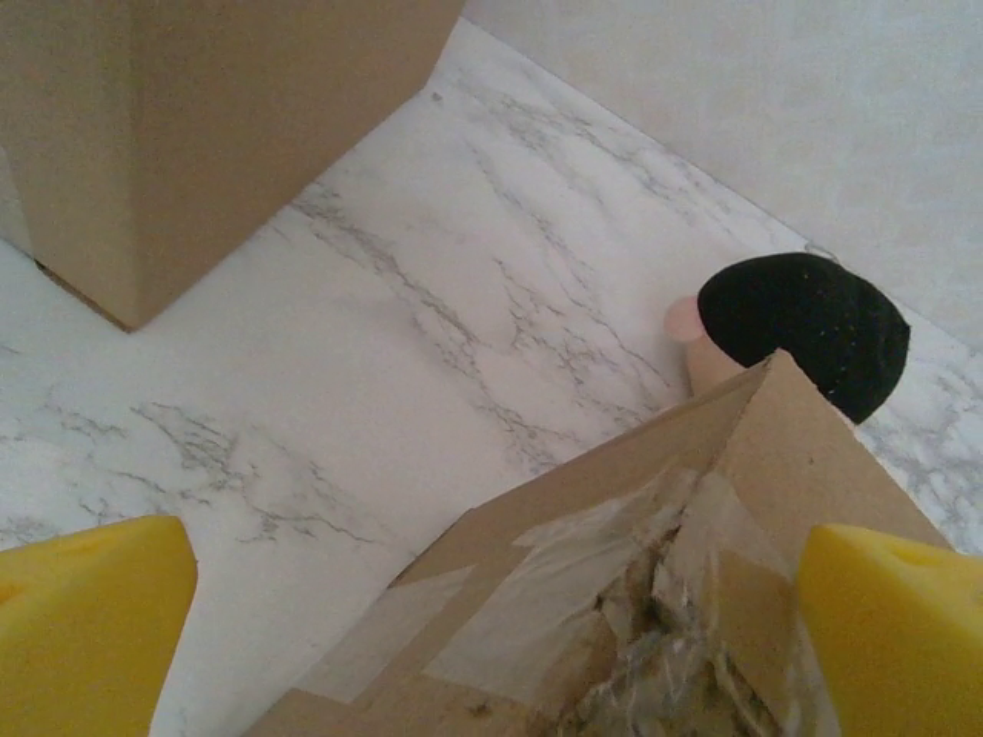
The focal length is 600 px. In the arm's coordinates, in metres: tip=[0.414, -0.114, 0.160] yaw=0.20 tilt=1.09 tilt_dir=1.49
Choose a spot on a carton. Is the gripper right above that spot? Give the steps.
Carton: at (612, 598)
Going straight down, the gripper lands at: (300, 627)
Offset right in the picture ≈ 0.010 m
Offset up in the picture ≈ -0.008 m (measured parallel to the ground, though from here the point appears above the landing spot)
Picture right, in the arm's axes = (cos(yaw), sin(yaw)) = (cos(0.20), sin(0.20)) = (0.980, 0.199)
Picture up, in the arm's axes = (-sin(yaw), cos(yaw)) = (-0.199, 0.980)
Move = offset right × picture right + offset up × picture up = 0.010 × (0.980, 0.199) + (-0.008) × (-0.199, 0.980) = (0.011, -0.006) m
Target = tip + move = (0.414, -0.114) + (0.011, -0.006) = (0.425, -0.120) m
Distance to move = √(0.011² + (-0.006)²) = 0.013 m
Lined up (within 0.02 m)? 0.013 < 0.02, so yes
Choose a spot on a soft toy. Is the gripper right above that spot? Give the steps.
Soft toy: at (796, 303)
Going straight down, the gripper lands at: (300, 627)
Offset right in the picture ≈ 0.195 m
Offset up in the picture ≈ 0.149 m
Picture right, in the arm's axes = (cos(yaw), sin(yaw)) = (cos(0.20), sin(0.20)) = (0.980, 0.199)
Picture up, in the arm's axes = (-sin(yaw), cos(yaw)) = (-0.199, 0.980)
Move = offset right × picture right + offset up × picture up = 0.195 × (0.980, 0.199) + 0.149 × (-0.199, 0.980) = (0.161, 0.185) m
Target = tip + move = (0.414, -0.114) + (0.161, 0.185) = (0.575, 0.071) m
Distance to move = √(0.161² + 0.185²) = 0.245 m
Lined up (within 0.02 m)? 0.245 ≥ 0.02, so no
